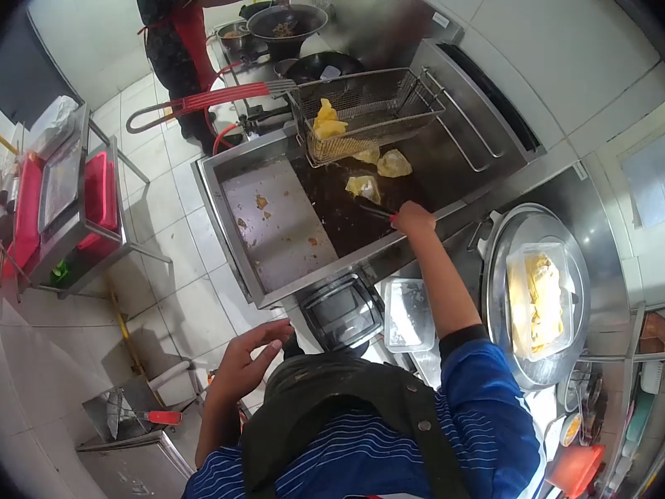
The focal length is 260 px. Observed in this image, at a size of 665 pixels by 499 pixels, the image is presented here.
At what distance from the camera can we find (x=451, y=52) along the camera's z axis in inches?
17.47

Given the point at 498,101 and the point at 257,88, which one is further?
the point at 498,101

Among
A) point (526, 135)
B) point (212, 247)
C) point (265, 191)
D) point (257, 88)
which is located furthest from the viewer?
point (212, 247)

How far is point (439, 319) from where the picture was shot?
15.31 inches

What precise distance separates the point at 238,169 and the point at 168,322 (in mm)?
1202

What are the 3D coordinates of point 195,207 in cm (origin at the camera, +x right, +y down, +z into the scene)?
(-89.1, -27.3, 147.7)

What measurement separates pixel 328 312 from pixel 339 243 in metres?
0.338

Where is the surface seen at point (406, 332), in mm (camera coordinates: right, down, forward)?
(262, 290, 838)

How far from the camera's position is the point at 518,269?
0.413m

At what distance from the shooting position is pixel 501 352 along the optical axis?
283 millimetres

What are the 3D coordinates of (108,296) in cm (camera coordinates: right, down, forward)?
(-146.9, 30.1, 116.7)

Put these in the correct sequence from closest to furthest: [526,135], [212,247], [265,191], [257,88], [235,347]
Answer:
[235,347] → [257,88] → [526,135] → [265,191] → [212,247]

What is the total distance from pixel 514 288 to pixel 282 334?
0.455 metres

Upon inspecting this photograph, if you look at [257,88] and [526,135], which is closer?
[257,88]

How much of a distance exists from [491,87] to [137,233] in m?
2.083

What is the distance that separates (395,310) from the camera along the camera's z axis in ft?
2.775

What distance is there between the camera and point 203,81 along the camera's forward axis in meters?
0.904

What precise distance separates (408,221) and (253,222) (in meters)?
0.382

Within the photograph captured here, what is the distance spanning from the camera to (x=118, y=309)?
47.20 inches

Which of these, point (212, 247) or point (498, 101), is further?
point (212, 247)

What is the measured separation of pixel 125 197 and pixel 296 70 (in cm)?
160.5

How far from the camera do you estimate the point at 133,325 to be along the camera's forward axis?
1249mm

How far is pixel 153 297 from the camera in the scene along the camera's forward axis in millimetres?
1334
